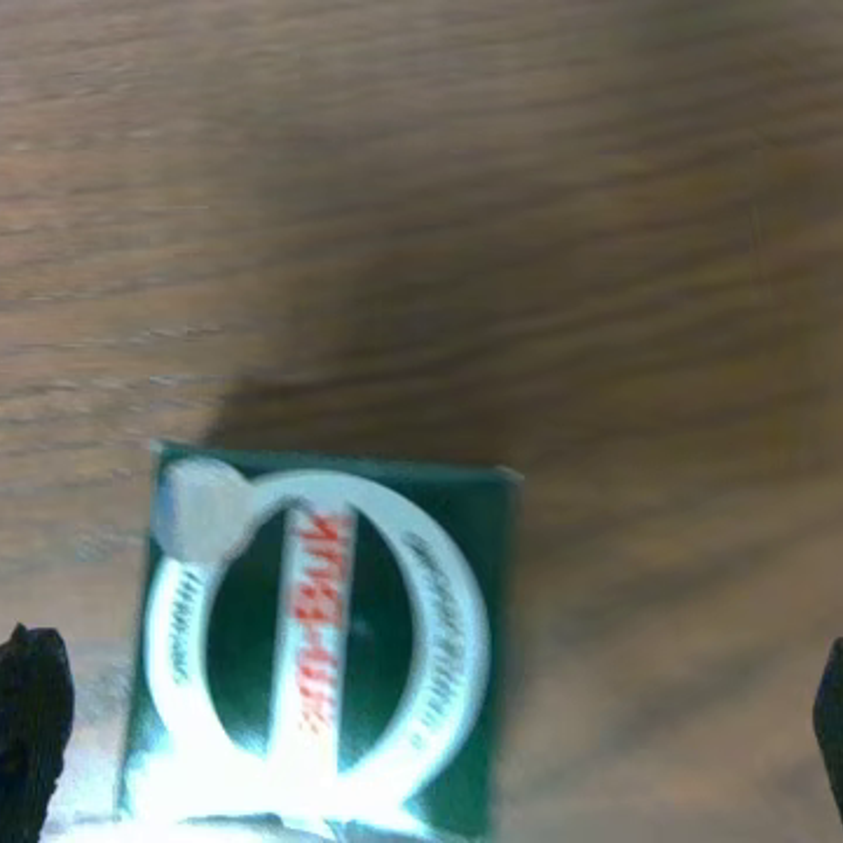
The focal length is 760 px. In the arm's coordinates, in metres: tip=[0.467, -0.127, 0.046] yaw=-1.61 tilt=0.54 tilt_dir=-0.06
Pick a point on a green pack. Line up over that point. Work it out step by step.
Green pack: pixel (312, 722)
Where the gripper would land: (439, 652)
Error right in the image ≈ -0.021 m
Error up in the image ≈ -0.011 m
Image right, in the arm's axes = (cos(yaw), sin(yaw)) = (cos(-1.61), sin(-1.61)) = (-0.039, -0.999)
Image up, in the arm's axes = (-sin(yaw), cos(yaw)) = (0.999, -0.039)
Move = error right × image right + error up × image up = -0.021 × (-0.039, -0.999) + (-0.011) × (0.999, -0.039) = (-0.010, 0.021) m
Target = tip + move = (0.467, -0.127) + (-0.010, 0.021) = (0.457, -0.106) m
Distance to move = √((-0.010)² + 0.021²) = 0.023 m
Already lined up (within 0.02 m)? 0.023 ≥ 0.02, so no
